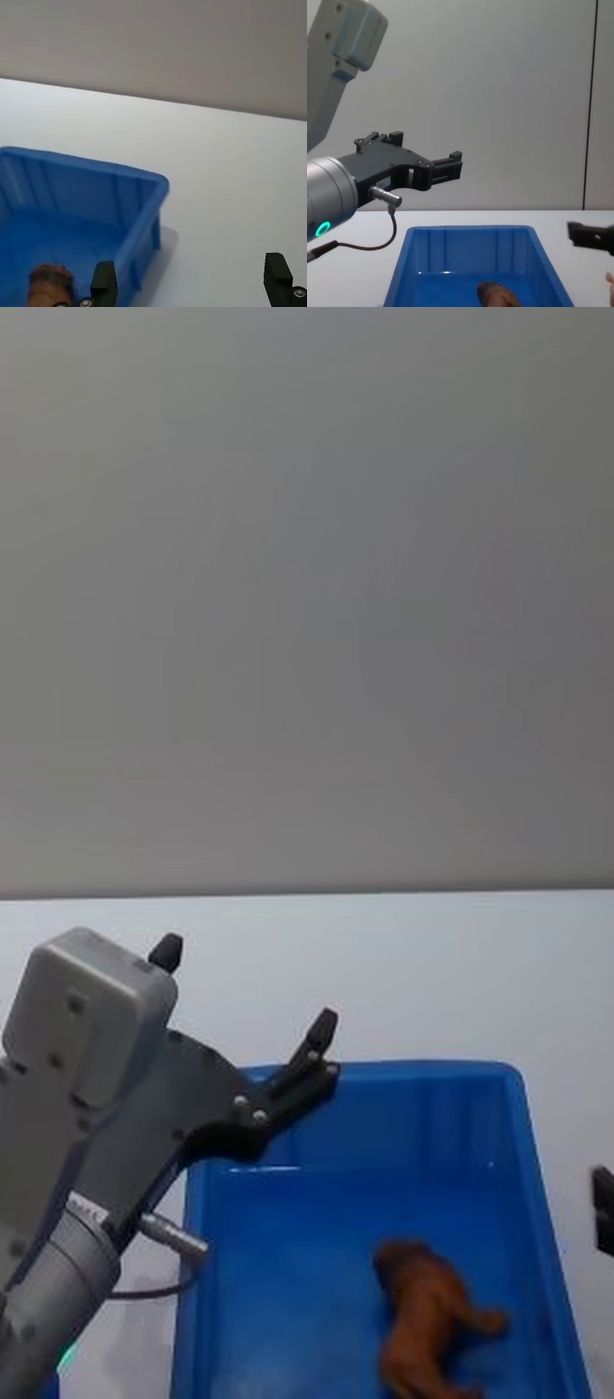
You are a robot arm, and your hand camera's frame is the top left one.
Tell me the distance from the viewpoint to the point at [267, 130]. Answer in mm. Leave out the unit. 485
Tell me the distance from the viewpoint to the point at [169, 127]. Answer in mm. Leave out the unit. 507
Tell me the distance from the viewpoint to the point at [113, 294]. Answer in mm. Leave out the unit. 159
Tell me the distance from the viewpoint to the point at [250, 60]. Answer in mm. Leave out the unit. 492
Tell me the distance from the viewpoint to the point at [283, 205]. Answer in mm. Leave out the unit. 370
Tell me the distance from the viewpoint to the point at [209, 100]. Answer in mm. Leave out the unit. 550
